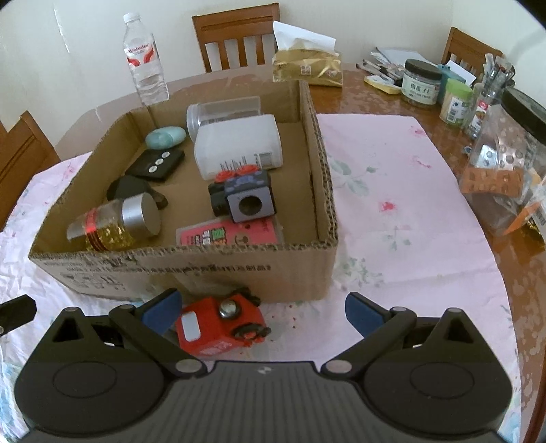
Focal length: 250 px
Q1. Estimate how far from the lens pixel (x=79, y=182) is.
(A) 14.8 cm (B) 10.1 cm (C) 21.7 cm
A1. (C) 21.7 cm

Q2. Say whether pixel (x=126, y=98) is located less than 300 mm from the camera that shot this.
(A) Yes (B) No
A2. (B) No

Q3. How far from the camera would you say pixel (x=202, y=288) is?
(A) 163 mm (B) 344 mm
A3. (A) 163 mm

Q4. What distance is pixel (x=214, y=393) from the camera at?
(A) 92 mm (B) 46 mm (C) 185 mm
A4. (B) 46 mm

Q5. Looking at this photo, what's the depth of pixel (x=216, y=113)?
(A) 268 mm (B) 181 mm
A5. (A) 268 mm

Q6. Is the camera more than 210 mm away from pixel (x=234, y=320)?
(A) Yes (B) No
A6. (B) No

